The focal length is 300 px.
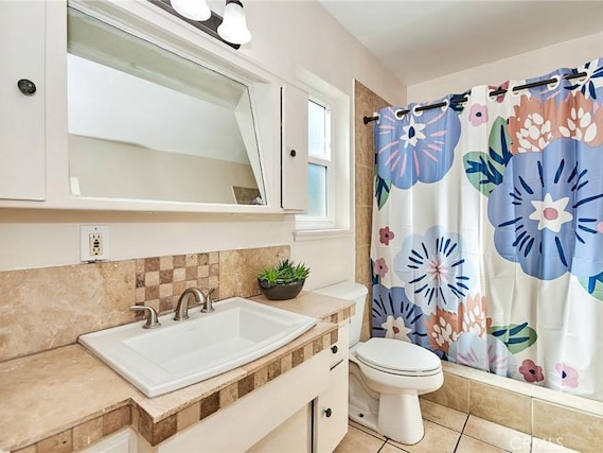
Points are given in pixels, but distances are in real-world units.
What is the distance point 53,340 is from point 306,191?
3.52ft

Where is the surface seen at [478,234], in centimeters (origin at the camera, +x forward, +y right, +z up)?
(176, 108, -5)

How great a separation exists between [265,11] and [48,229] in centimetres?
131

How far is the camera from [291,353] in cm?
88

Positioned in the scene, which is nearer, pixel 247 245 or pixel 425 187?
pixel 247 245

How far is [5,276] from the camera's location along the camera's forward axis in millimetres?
805

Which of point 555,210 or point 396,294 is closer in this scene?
point 555,210

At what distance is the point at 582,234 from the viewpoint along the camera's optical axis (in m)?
1.45

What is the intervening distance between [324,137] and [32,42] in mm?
1561

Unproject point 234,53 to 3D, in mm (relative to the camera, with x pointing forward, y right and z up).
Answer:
(1148, -252, 660)

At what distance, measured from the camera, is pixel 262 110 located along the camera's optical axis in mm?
1335

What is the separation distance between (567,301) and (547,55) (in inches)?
72.1

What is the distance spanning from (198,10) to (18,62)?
0.58 m

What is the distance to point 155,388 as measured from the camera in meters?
0.64

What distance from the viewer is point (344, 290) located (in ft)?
5.77

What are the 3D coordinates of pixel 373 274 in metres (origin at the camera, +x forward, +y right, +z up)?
(2.21, 0.55, -0.36)

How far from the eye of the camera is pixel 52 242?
879 mm

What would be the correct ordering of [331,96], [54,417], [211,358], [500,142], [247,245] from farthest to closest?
[331,96] > [500,142] > [247,245] > [211,358] > [54,417]

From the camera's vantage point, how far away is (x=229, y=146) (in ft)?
4.23

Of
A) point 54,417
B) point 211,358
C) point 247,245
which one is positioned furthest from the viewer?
point 247,245

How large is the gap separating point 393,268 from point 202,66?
5.48ft

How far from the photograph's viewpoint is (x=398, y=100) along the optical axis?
2.67 metres

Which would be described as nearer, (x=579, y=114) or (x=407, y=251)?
(x=579, y=114)
